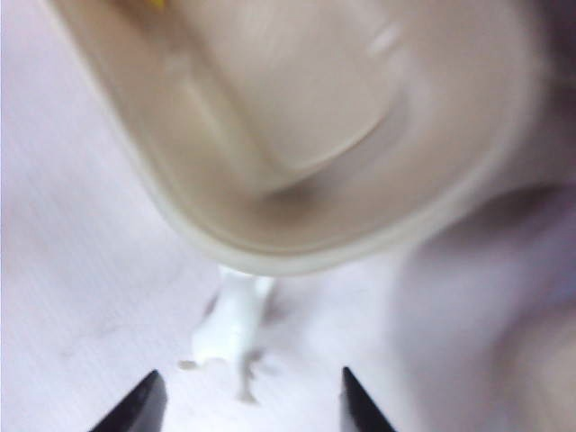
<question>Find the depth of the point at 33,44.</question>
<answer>The point at 33,44 sits about 0.160 meters away.</answer>
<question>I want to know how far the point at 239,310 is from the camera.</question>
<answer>0.153 meters, roughly.</answer>
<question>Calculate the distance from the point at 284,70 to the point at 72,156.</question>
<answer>Straight line: 0.088 meters.</answer>
